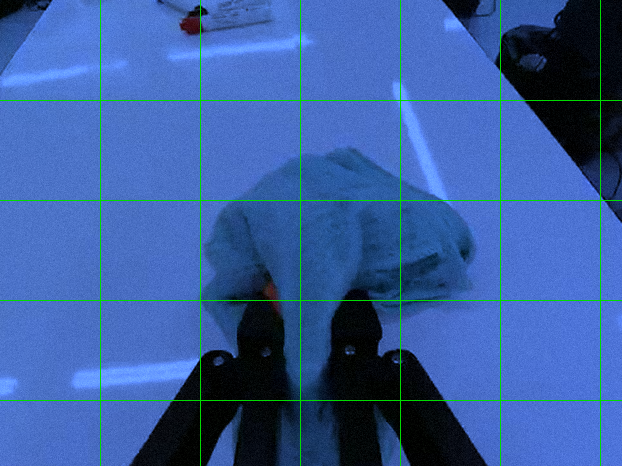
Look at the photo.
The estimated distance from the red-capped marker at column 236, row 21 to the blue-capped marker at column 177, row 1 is 117 mm.
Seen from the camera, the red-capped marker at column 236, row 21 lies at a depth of 402 mm.
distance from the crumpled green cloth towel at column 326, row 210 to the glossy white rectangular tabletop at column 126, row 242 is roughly 171 mm
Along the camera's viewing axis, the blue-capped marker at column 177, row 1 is 437 mm out.
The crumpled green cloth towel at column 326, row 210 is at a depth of 164 mm.
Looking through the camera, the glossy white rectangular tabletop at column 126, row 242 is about 238 mm away.
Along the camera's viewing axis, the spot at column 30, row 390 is 184 mm out.
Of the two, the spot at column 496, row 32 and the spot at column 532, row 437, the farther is the spot at column 496, row 32.
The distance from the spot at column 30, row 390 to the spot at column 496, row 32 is 2420 mm.
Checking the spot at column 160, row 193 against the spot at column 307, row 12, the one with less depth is the spot at column 160, row 193.
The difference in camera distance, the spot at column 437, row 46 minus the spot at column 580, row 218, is 128 mm.
